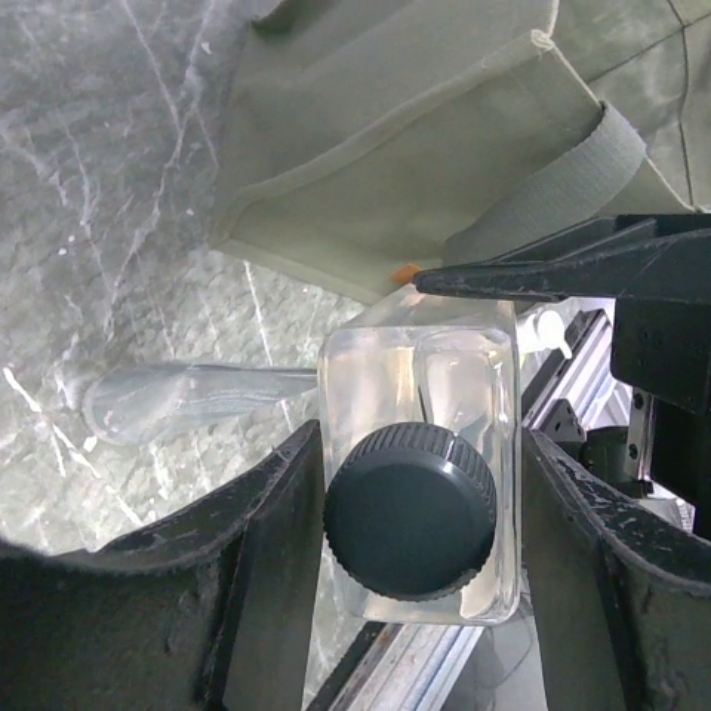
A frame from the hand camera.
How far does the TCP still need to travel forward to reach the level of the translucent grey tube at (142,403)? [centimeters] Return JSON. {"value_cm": 7.9}
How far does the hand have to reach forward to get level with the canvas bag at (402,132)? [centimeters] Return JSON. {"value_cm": 20.3}
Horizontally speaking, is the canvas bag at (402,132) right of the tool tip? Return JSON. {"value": false}
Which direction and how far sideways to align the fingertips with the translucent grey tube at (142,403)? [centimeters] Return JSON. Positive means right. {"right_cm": -14.1}
